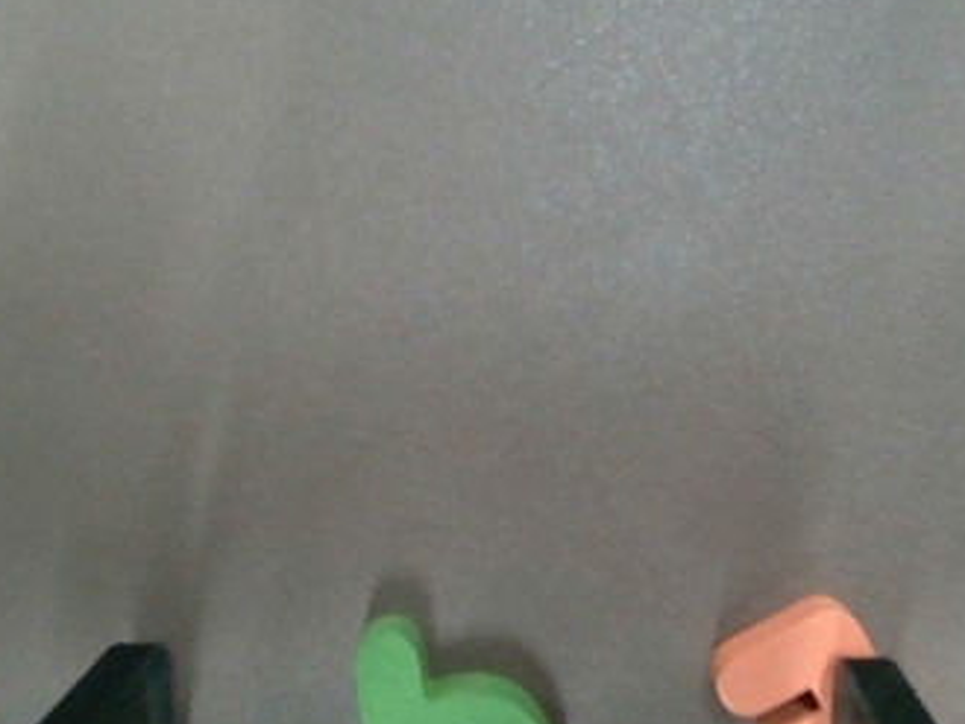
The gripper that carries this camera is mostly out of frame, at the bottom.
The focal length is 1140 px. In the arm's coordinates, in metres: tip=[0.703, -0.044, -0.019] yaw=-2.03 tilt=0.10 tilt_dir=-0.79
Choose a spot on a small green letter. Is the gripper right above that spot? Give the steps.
Small green letter: at (415, 719)
Where the gripper would land: (507, 708)
Offset right in the picture ~ -0.011 m
Offset up in the picture ~ 0.006 m
Picture right, in the arm's axes = (cos(yaw), sin(yaw)) = (cos(-2.03), sin(-2.03)) = (-0.443, -0.896)
Picture up, in the arm's axes = (-sin(yaw), cos(yaw)) = (0.896, -0.443)
Move = offset right * picture right + offset up * picture up = -0.011 * (-0.443, -0.896) + 0.006 * (0.896, -0.443) = (0.010, 0.007) m
Goal = tip + move = (0.703, -0.044) + (0.010, 0.007) = (0.713, -0.037) m
Length of the move = sqrt(0.010**2 + 0.007**2) = 0.012 m
Lined up (within 0.02 m)? 0.012 < 0.02, so yes
